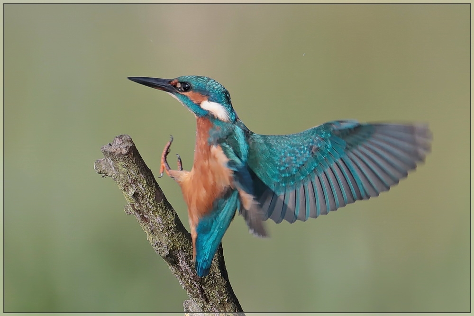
- the kingfisher at (277, 166) z distance from camera: 47.1 centimeters.
- depth at the surface at (355, 175): 47.9 centimeters.
- the surface at (162, 219) depth: 43.2 centimeters.
